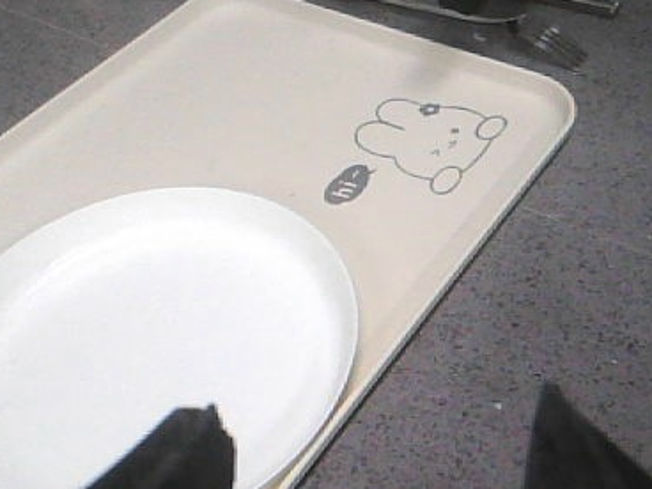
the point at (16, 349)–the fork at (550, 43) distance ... 33.7cm
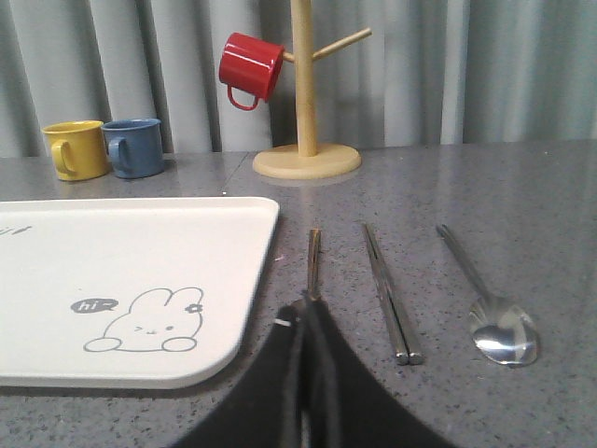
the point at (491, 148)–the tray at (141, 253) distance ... 50.8cm
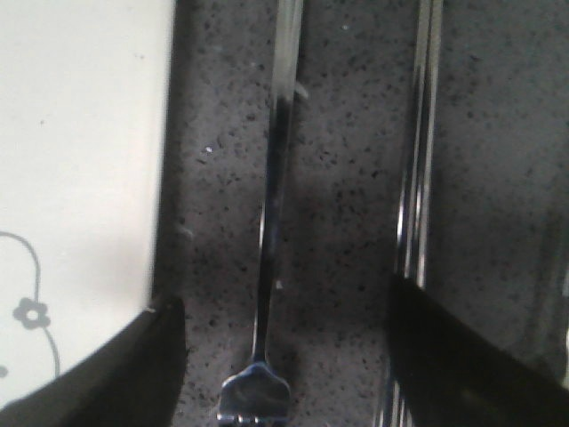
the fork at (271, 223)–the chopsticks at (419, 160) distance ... 5.7cm
